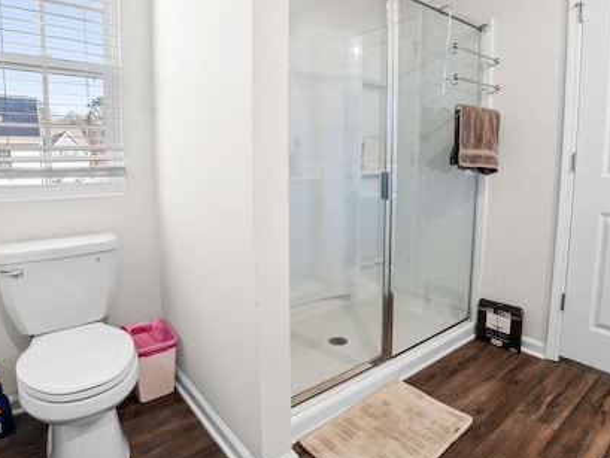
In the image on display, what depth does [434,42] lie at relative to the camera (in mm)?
2122

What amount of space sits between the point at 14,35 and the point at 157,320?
4.77ft

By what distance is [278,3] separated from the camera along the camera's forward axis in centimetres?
122

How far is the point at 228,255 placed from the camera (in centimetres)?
151

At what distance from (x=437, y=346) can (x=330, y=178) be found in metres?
1.15

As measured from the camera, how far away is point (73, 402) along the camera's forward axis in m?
1.40

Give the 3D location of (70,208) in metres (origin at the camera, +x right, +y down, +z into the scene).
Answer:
(-1.07, -0.11, 1.93)

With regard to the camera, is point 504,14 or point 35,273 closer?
point 35,273

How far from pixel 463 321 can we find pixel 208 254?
1.75m

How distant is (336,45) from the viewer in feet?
6.47

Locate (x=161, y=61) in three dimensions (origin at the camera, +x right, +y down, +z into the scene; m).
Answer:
(-0.67, -0.80, 1.90)

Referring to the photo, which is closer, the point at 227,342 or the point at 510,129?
the point at 227,342

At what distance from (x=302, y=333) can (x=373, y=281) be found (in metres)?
0.48

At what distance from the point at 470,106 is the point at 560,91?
481 mm

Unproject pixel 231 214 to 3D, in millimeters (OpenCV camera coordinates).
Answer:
(-251, -59, 1440)

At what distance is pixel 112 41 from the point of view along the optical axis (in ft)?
6.30

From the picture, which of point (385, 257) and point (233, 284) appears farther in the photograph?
point (385, 257)

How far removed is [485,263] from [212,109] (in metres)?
1.91

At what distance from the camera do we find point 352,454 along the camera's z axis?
1.61m

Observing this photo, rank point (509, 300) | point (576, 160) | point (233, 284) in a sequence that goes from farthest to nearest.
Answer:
point (509, 300) → point (576, 160) → point (233, 284)

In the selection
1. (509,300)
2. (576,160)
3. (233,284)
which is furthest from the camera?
(509,300)

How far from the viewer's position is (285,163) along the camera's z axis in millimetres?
1343

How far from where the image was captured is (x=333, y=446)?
1.66m
